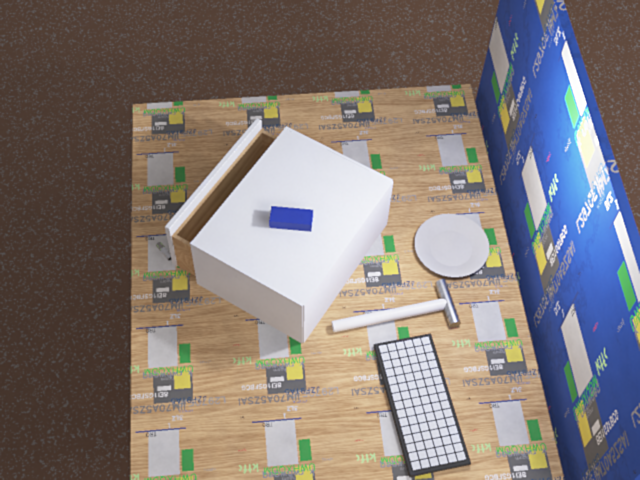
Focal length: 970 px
How far off is the hammer at (x=406, y=311) from whoever took this picture?
A. 3.19 m
B. 2.14 m
B
Estimate depth: the keyboard at (x=421, y=405).
A. 2.04 m
B. 3.12 m
C. 0.86 m
D. 1.33 m
A
For this image, is the box at (x=291, y=218) less than 3 m away from the camera?
A. No
B. Yes
B
Of the spot at (x=566, y=108) and the plate at (x=452, y=245), which lies nearer to the camera?
A. the plate at (x=452, y=245)
B. the spot at (x=566, y=108)
B
How far do you reckon the box at (x=291, y=218) is from the hammer at (x=406, y=311)?
A. 0.33 m
B. 0.66 m
C. 0.17 m
D. 0.09 m
A
distance camera the spot at (x=467, y=238)
A. 2.27 m
B. 4.39 m
C. 8.48 m
A
